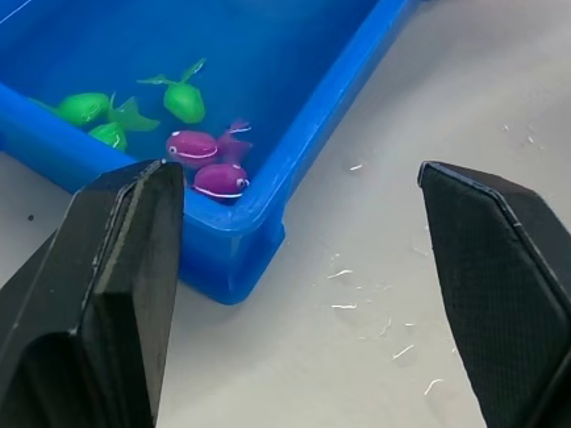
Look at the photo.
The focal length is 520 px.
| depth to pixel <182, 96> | 24.1 centimeters |
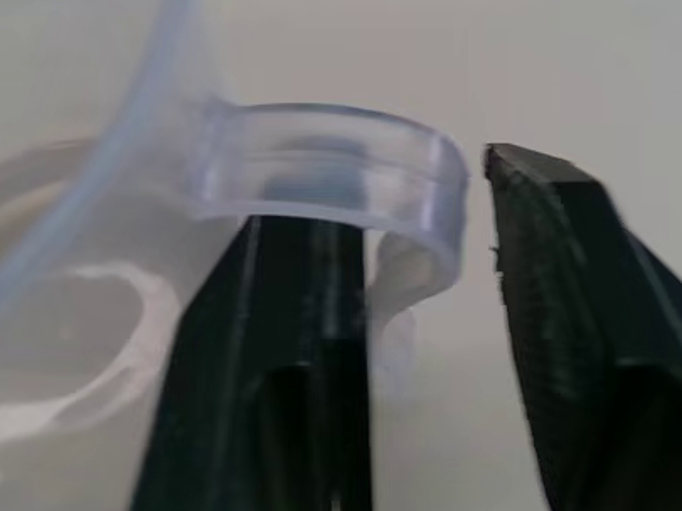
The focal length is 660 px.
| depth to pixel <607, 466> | 6.6 centimeters |
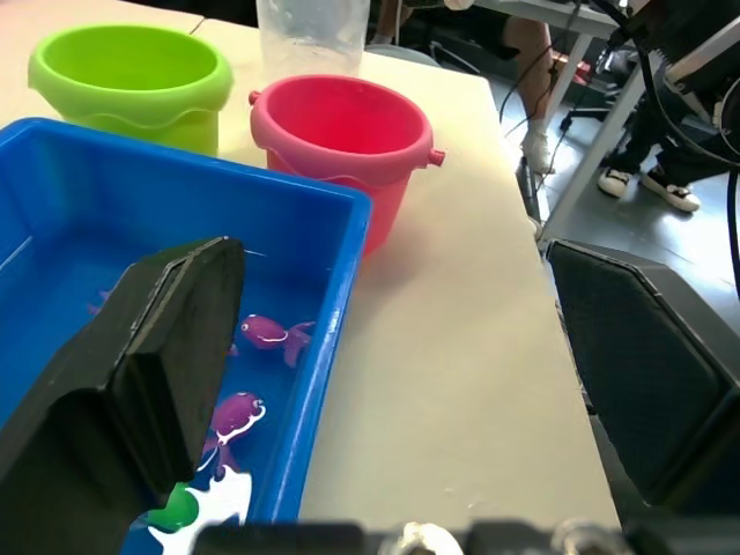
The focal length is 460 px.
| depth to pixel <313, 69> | 44.2 centimeters |
